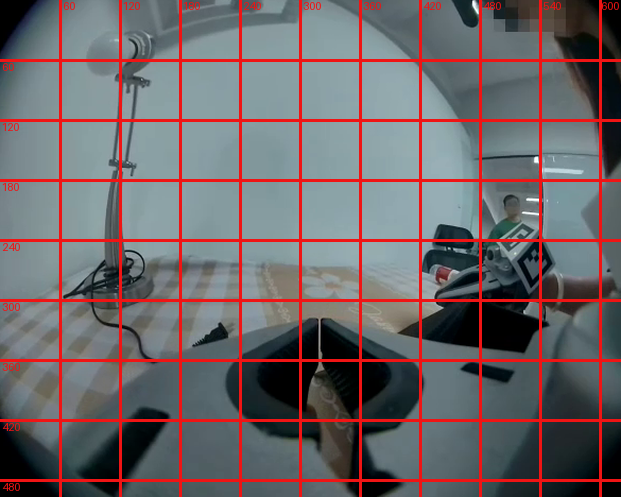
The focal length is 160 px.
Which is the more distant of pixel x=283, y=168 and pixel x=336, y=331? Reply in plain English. Pixel x=283, y=168 is further away.
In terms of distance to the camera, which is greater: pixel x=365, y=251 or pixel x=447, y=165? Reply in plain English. Pixel x=447, y=165 is further away.
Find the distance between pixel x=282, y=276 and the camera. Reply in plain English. Looks like 0.458m.
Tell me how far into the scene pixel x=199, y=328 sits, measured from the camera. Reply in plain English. About 0.200m from the camera.
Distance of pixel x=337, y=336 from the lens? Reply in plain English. Depth: 0.086m.
